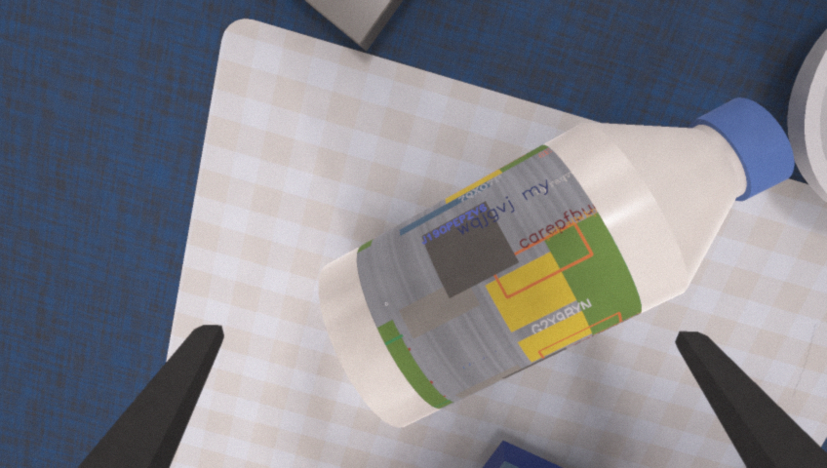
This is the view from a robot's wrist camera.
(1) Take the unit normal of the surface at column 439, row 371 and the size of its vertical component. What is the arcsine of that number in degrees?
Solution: 76
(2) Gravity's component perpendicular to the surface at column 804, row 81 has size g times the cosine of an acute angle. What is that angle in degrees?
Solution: 80
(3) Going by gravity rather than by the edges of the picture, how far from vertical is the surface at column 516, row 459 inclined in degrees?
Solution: 8
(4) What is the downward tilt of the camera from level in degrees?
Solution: 75
